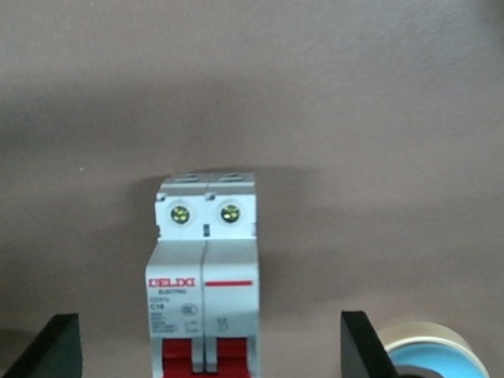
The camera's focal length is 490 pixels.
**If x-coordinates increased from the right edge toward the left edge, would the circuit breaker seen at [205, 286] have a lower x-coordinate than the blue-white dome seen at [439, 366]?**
no

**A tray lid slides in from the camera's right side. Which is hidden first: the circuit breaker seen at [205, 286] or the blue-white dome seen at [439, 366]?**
the blue-white dome

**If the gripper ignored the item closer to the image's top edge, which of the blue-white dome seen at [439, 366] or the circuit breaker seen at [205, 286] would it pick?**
the blue-white dome

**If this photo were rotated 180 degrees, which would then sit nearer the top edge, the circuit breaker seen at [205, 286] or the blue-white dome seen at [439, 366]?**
the blue-white dome

